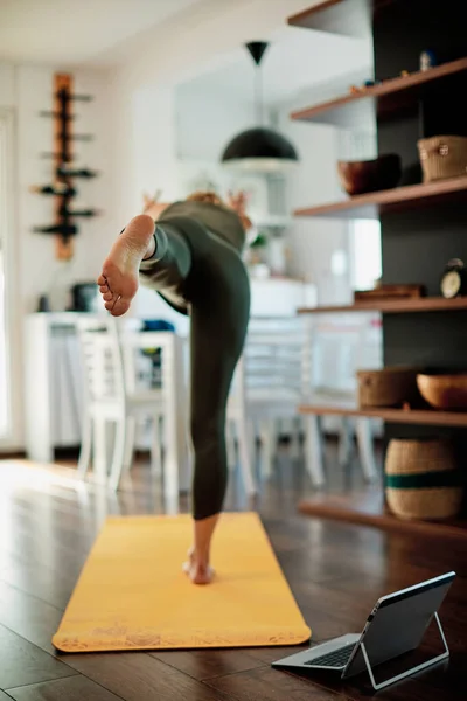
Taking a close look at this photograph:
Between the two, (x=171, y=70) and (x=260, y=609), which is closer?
(x=260, y=609)

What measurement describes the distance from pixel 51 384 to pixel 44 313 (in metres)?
0.47

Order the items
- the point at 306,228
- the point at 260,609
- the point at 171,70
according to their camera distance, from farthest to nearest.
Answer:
the point at 306,228 → the point at 171,70 → the point at 260,609

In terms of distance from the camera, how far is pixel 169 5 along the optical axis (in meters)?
5.52

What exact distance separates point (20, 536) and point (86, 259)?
3.30 meters

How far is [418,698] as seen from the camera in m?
1.90

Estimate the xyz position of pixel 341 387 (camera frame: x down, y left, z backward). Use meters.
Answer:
(0.21, -0.62, -5.43)

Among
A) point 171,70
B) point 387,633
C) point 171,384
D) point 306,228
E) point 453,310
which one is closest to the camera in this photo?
point 387,633

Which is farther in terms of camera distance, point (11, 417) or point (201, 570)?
point (11, 417)

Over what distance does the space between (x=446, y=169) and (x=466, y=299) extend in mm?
487

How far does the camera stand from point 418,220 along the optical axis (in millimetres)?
3895

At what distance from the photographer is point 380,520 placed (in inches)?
146

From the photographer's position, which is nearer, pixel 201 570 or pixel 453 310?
pixel 201 570

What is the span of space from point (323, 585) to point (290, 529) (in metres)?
0.88

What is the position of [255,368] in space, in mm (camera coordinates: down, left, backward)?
(94, -112, -4910)

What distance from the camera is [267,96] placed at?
307 inches

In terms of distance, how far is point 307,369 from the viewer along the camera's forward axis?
4934 mm

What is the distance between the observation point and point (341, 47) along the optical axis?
6395 millimetres

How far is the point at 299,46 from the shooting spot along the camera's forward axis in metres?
6.37

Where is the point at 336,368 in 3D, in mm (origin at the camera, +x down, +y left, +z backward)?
(116, -665, -6090)

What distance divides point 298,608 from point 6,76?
495 cm

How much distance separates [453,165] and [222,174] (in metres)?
4.41

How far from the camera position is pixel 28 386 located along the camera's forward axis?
6.35 m
